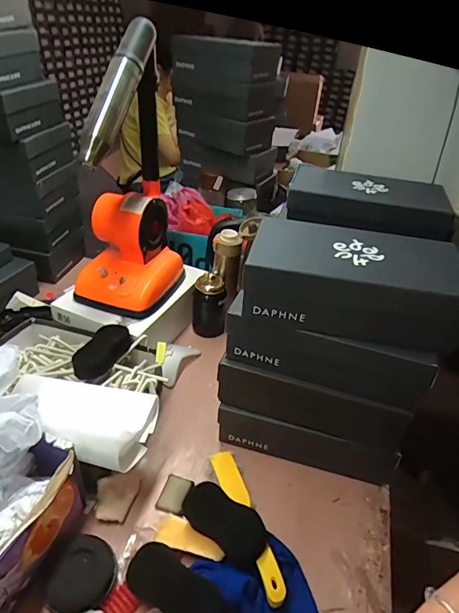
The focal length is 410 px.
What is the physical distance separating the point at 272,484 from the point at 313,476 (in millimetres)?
79

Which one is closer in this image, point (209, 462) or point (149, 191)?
point (209, 462)

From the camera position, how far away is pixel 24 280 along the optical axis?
3.450 ft

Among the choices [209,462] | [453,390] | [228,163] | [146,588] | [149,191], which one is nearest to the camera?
[146,588]

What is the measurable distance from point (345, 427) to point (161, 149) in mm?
1546

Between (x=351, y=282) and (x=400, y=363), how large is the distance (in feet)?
0.441

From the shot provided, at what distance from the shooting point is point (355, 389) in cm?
60.4

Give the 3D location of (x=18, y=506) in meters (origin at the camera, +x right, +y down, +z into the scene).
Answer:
(-0.260, 0.246, 0.509)

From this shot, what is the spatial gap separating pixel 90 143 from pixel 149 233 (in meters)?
0.242

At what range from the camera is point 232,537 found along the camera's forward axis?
57.9 centimetres

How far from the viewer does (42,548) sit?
1.745ft

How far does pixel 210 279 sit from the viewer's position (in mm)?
914

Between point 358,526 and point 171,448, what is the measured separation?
33.0cm

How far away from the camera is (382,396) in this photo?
595mm

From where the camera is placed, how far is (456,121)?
888mm

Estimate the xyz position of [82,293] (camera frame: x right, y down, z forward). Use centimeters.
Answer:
(-30.8, -2.8, 86.4)

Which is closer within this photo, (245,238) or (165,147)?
(245,238)

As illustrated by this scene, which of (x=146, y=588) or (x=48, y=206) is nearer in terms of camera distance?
(x=146, y=588)

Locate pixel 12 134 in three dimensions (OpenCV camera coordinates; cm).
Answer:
(-45.3, -35.8, 86.0)

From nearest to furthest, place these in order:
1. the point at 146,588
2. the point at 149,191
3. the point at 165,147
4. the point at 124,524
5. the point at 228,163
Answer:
the point at 146,588 < the point at 124,524 < the point at 149,191 < the point at 228,163 < the point at 165,147

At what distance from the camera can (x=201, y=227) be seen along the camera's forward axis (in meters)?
1.064

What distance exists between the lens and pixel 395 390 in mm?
580

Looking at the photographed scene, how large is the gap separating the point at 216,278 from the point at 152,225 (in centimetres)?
17.8
